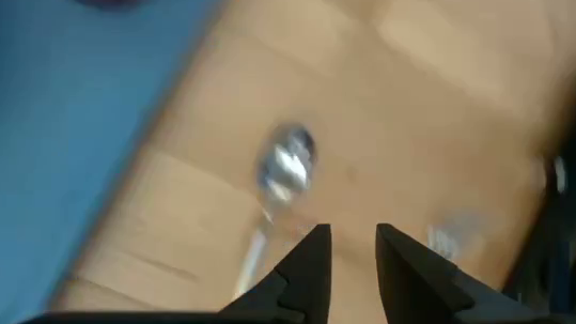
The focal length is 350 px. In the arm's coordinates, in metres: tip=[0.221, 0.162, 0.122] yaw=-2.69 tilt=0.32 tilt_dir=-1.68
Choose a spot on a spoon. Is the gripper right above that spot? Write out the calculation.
Spoon: at (285, 168)
Where the gripper would land: (304, 186)
Offset right in the picture ≈ -0.014 m
Offset up in the picture ≈ 0.013 m
Picture right, in the arm's axes = (cos(yaw), sin(yaw)) = (cos(-2.69), sin(-2.69)) = (-0.900, -0.436)
Picture up, in the arm's axes = (-sin(yaw), cos(yaw)) = (0.436, -0.900)
Move = offset right × picture right + offset up × picture up = -0.014 × (-0.900, -0.436) + 0.013 × (0.436, -0.900) = (0.018, -0.006) m
New position = tip + move = (0.221, 0.162) + (0.018, -0.006) = (0.239, 0.156) m
Length of the move = √(0.018² + (-0.006)²) = 0.019 m
Lined up (within 0.02 m)? 0.019 < 0.02, so yes
